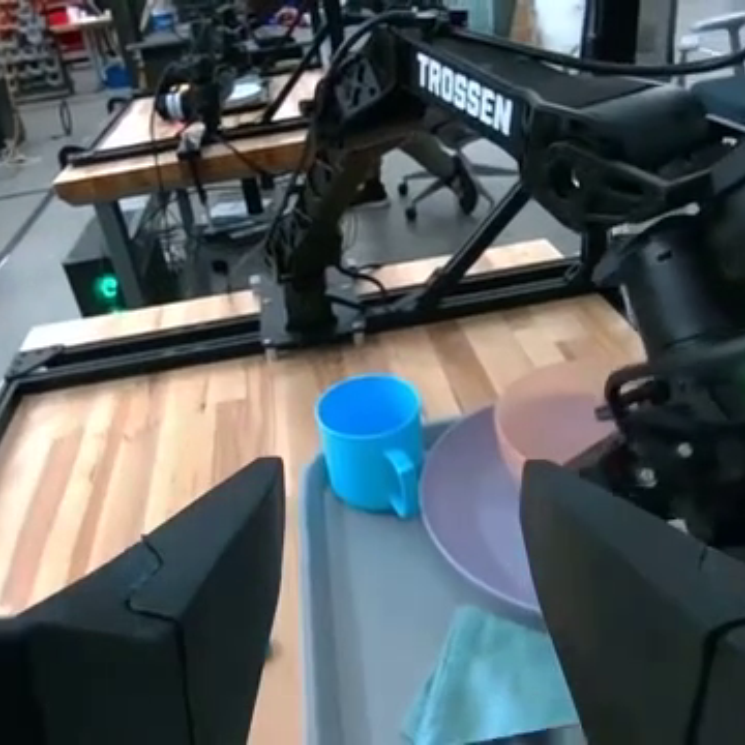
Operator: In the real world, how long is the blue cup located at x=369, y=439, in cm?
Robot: That's around 11.5 centimetres.
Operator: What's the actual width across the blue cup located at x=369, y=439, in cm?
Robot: Roughly 8.2 centimetres.
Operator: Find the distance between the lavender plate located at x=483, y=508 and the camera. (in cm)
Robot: 55.3 centimetres, roughly.
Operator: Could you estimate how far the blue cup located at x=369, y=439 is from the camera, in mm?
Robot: About 516 millimetres from the camera.
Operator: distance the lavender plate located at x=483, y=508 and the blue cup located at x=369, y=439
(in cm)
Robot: Around 11.8 centimetres.
